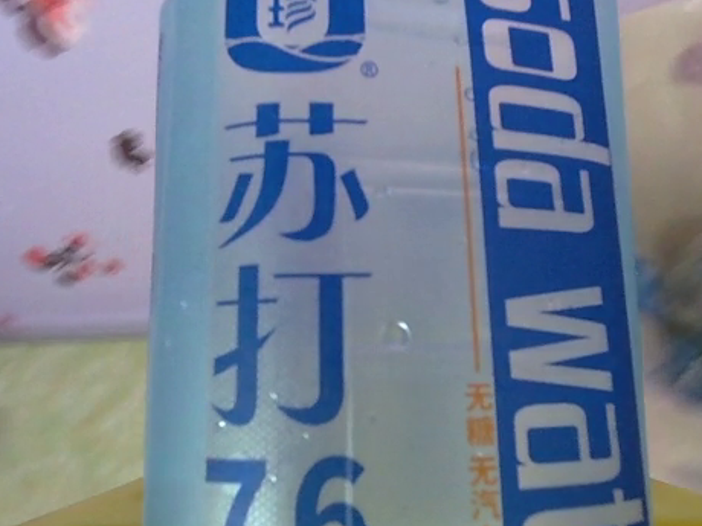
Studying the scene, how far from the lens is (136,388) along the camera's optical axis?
0.650 m

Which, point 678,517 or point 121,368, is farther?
point 121,368

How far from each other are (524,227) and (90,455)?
2.096 ft

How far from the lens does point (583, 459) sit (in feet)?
0.200

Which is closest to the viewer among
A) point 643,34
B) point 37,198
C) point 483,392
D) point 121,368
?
point 483,392

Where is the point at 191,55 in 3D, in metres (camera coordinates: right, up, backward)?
(-0.018, 0.024, -0.068)

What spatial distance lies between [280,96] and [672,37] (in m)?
0.322

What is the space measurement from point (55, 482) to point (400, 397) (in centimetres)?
64.4

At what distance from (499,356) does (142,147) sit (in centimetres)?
52.8

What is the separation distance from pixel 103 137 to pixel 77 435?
1.020ft

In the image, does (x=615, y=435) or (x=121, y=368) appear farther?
(x=121, y=368)

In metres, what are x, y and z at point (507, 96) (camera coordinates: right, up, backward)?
(0.018, 0.019, -0.068)

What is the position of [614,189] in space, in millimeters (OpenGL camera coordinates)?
(31, 9, -69)

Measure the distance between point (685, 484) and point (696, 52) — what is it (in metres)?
0.247

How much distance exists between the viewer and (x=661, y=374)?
26.7 cm

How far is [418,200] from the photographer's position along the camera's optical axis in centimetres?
6.4

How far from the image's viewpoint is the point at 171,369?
0.207 ft

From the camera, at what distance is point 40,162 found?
0.577m

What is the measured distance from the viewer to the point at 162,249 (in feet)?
0.219

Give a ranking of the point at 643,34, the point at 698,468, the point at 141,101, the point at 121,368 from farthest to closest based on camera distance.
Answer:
the point at 121,368 → the point at 141,101 → the point at 643,34 → the point at 698,468

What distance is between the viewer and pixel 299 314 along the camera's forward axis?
60 millimetres

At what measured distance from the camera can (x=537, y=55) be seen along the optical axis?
7.0 cm

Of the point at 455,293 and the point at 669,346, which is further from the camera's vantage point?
the point at 669,346
